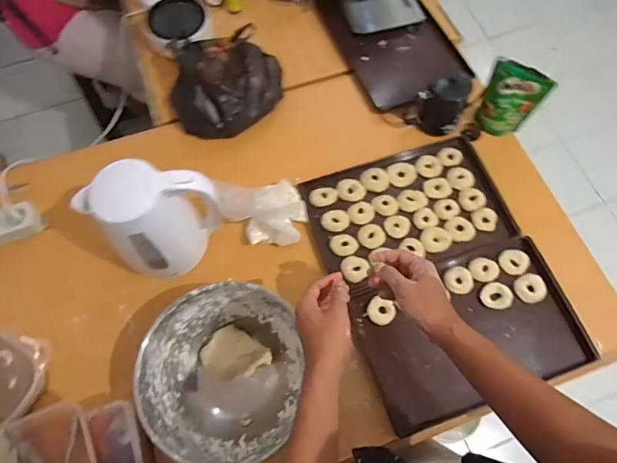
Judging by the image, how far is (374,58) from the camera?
3.259ft

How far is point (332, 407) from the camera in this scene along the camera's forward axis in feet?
1.590

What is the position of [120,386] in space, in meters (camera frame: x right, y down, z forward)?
(-0.323, 0.266, 0.740)

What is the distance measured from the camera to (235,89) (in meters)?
0.834

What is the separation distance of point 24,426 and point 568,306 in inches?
34.32

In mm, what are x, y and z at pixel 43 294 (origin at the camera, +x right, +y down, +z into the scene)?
(-508, 122, 827)

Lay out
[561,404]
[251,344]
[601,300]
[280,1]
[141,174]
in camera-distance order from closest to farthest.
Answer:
[561,404] → [141,174] → [251,344] → [601,300] → [280,1]

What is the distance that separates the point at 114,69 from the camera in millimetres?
1311

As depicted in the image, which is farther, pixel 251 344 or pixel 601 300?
pixel 601 300

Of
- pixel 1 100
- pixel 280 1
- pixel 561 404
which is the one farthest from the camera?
pixel 1 100

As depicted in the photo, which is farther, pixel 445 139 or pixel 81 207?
pixel 445 139

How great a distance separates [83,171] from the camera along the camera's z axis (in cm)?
84.8

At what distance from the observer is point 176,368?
70.3 cm

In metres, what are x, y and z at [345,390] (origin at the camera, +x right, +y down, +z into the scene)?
(0.060, 0.259, 0.704)

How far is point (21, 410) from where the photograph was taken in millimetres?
654

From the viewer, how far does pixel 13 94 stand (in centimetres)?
179.1

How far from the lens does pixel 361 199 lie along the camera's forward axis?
83.9 cm

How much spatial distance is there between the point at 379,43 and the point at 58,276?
0.846m

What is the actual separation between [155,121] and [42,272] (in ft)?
1.265

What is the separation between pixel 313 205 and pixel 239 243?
0.525 ft

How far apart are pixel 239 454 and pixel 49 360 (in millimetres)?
376

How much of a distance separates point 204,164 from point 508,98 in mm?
634

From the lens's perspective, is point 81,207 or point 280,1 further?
point 280,1
